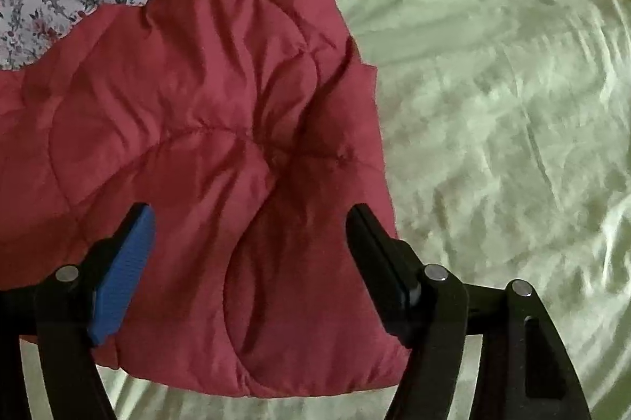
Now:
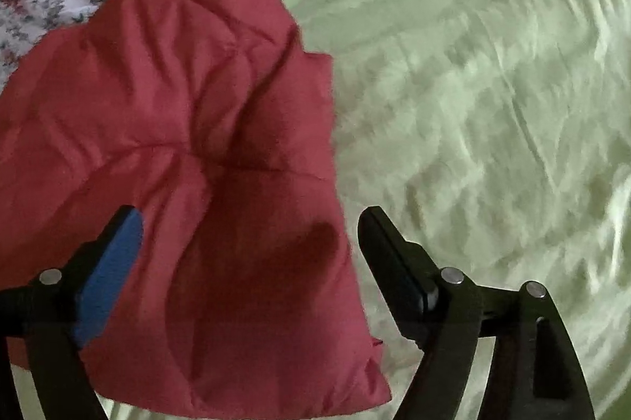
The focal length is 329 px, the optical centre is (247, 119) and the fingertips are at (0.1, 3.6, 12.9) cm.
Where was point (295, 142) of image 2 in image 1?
[358, 138]
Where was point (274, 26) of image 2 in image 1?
[336, 34]
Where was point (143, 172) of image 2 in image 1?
[205, 153]
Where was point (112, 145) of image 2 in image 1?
[176, 122]
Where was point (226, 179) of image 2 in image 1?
[293, 166]
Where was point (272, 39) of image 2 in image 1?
[334, 45]
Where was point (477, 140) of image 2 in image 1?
[495, 158]
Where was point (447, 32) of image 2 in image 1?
[477, 61]
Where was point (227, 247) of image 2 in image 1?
[296, 224]
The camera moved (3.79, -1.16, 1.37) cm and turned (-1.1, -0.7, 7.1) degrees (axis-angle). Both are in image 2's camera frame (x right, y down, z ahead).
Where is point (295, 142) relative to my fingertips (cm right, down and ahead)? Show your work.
In image 1: (358, 138)
Lens distortion: small
Without the rotation = (358, 138) rotated by (1.1, 0.7, -7.1) degrees = (364, 118)
Parallax in x = 364 - 295 = 69 px
Pixels from centre = 364 - 247 = 117 px
Depth = (focal length * move right - pixels from centre * move ahead) / parallax = (329 * 3.79 - 117 * 1.37) / 69 = (1246.91 - 160.29) / 69 = 1086.62 / 69 = 15.7 cm
Right of the camera = (x - centre x) * depth / focal length = (295 - 247) * 15.7 / 329 = 2.3 cm
Down from the camera = (y - centre y) * depth / focal length = (142 - 119) * 15.7 / 329 = 1.1 cm
Offset = (right, down, depth) - fingertips = (2.3, 1.1, 15.7) - (0.1, 3.6, 12.9) = (2.2, -2.5, 2.8) cm
Between the fingers? no
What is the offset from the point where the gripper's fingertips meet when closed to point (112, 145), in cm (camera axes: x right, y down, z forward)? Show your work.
In image 1: (176, 122)
Lens distortion: too large to triangulate
Estimated depth ~ 17.7 cm
Right of the camera ~ -7.7 cm
Down from the camera ~ 1.5 cm
Offset = (right, down, depth) - fingertips = (-7.7, 1.5, 17.7) - (0.1, 3.6, 12.9) = (-7.8, -2.1, 4.8) cm
Between the fingers? no
